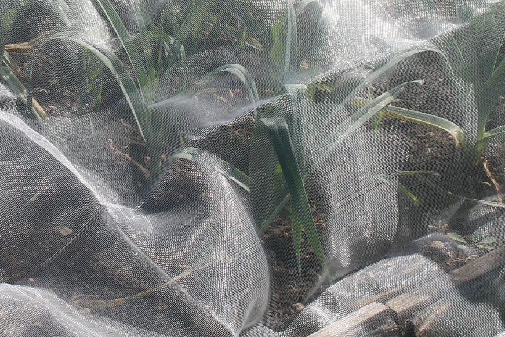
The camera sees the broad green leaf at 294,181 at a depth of 4.5 feet.
